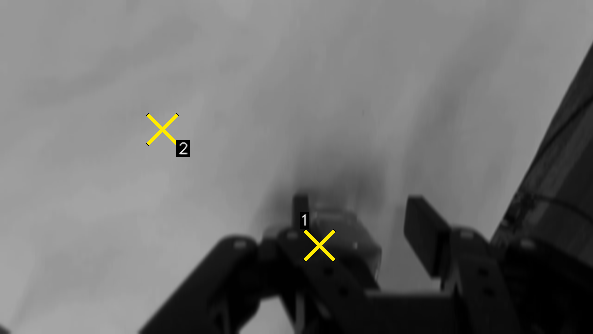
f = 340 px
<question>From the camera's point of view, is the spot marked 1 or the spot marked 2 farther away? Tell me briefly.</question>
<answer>Farther: the spot marked 2</answer>
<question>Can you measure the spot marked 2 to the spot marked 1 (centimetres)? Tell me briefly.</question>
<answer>Straight line: 9.5 cm.</answer>
